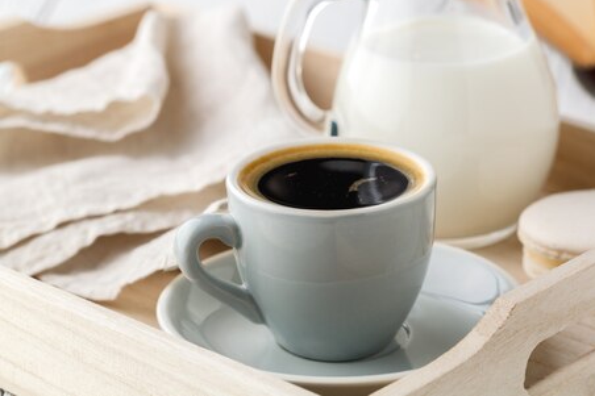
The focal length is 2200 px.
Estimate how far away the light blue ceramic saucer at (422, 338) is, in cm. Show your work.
Endpoints: (158, 297), (511, 288)
Actual size ≈ 12.7 cm
Size in pixels = √((511 - 158)² + (297 - 288)²) = 353 px
Depth = focal length · actual size / size in pixels = 2200 · 12.7 / 353 = 79.2 cm
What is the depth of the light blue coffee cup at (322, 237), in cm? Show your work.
Endpoints: (174, 246), (433, 246)
Actual size ≈ 8.9 cm
Size in pixels = 433 - 174 = 259 px
Depth = focal length · actual size / size in pixels = 2200 · 8.9 / 259 = 75.6 cm
